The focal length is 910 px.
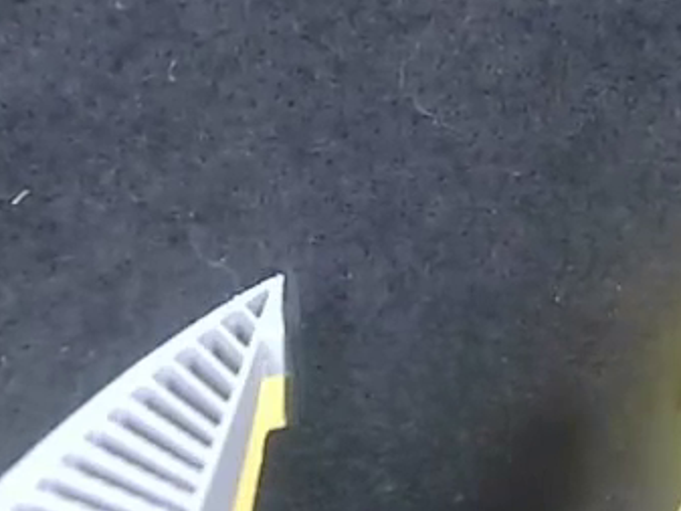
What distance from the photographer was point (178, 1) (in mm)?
144

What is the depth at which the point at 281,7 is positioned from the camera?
0.484 feet

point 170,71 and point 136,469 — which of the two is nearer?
point 136,469

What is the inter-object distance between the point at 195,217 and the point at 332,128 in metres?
0.026

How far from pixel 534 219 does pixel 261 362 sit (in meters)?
0.062

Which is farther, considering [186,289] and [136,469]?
[186,289]

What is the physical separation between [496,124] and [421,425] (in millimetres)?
53

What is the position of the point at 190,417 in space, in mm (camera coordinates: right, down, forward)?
(-17, 18, 106)

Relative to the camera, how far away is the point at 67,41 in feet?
0.464

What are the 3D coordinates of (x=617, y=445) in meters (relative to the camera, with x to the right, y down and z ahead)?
(0.049, 0.034, 0.161)

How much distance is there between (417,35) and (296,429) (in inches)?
2.68

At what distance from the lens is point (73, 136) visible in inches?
5.59

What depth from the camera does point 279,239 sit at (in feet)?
0.487

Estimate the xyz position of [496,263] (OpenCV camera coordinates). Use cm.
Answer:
(2.7, 0.1, 15.6)

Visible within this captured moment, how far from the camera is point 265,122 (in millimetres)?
148

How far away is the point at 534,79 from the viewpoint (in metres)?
0.157

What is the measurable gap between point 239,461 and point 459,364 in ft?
0.191

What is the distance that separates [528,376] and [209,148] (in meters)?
0.066

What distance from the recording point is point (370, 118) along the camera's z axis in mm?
151

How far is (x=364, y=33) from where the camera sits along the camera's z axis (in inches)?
5.93

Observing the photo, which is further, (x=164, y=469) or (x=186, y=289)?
(x=186, y=289)
